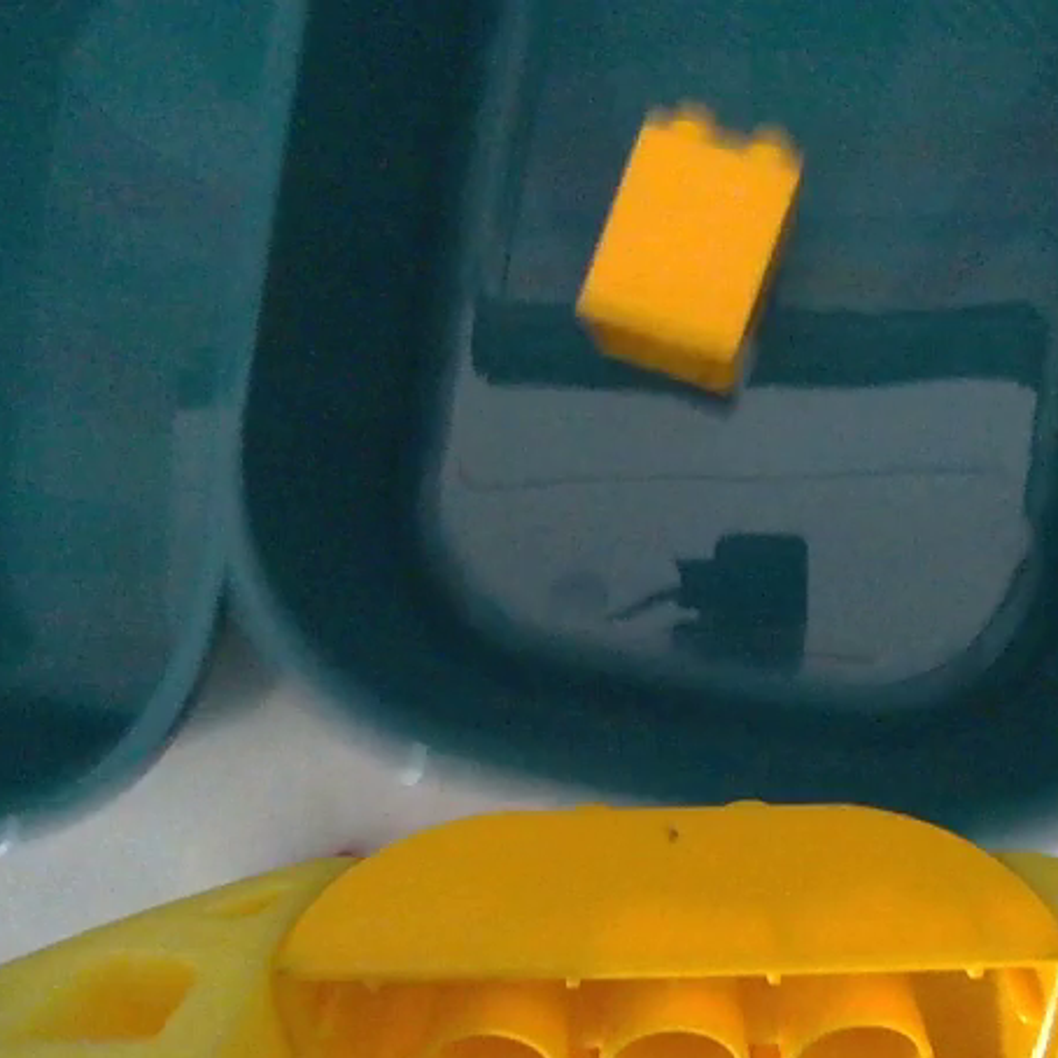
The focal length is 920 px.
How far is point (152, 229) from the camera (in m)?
0.220
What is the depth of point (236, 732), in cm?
21.5
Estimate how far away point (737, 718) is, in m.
0.189
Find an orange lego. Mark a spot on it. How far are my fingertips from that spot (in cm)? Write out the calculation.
Where the fingertips would meet: at (672, 907), depth ≈ 9.3 cm
Orange lego: at (686, 250), depth ≈ 17.0 cm
Forward = object depth - fingertip depth = 17.0 - 9.3 = 7.7 cm
Right of the fingertips ≈ 0.4 cm
Down from the fingertips ≈ -9.3 cm
Distance = sqrt(forward^2 + right^2 + down^2) = sqrt(7.7^2 + 0.4^2 + (-9.3)^2) = 12.1 cm
